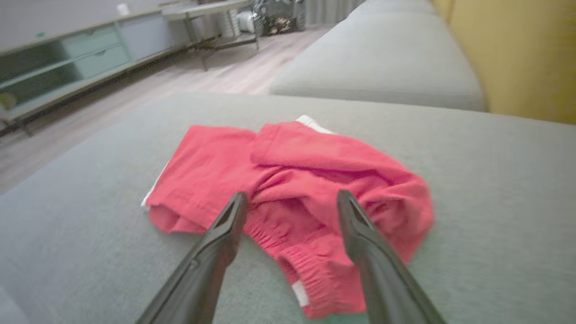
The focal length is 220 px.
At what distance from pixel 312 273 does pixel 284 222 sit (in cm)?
5.6

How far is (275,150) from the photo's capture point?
200mm

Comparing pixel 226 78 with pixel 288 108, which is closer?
pixel 288 108

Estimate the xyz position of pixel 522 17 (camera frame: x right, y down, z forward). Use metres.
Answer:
(0.480, -0.333, 0.413)

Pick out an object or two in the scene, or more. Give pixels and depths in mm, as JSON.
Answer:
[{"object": "ribbed hem", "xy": [310, 274], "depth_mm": 144}]

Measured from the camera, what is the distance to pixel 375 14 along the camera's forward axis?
3.869ft

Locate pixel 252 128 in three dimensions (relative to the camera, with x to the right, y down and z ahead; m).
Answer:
(-0.056, -0.081, 0.352)

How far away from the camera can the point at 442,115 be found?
332 mm

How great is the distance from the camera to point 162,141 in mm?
367

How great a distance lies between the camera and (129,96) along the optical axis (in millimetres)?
1770

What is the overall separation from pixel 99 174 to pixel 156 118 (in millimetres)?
173

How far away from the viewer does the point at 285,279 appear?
0.598 ft

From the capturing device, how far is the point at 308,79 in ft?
1.981

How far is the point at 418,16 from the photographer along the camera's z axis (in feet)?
3.436

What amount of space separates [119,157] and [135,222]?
0.165m

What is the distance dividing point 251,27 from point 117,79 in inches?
73.88

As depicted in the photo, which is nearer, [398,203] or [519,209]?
[398,203]

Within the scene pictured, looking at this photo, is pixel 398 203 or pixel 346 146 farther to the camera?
pixel 346 146
